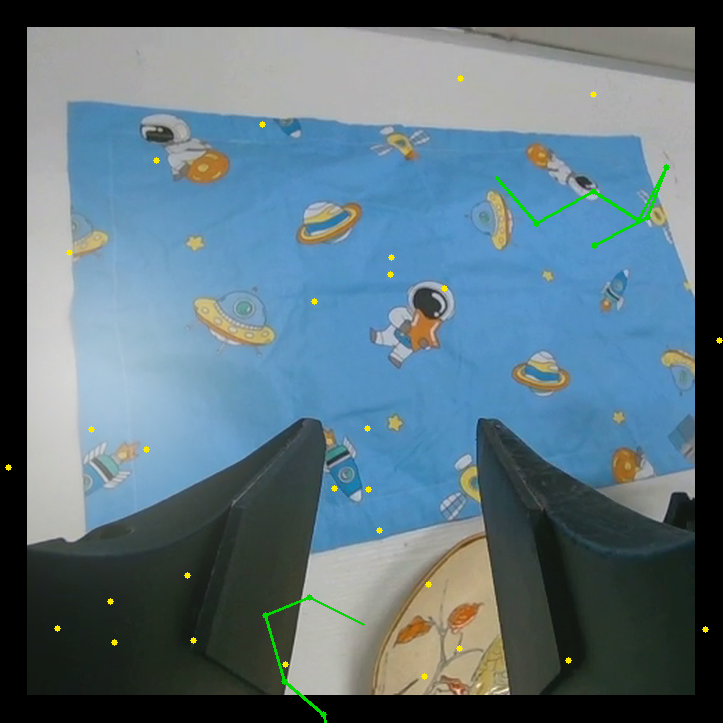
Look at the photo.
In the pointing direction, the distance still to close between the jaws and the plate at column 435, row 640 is 0.6 cm.
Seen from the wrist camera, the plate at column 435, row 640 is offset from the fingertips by 1.8 cm to the right.
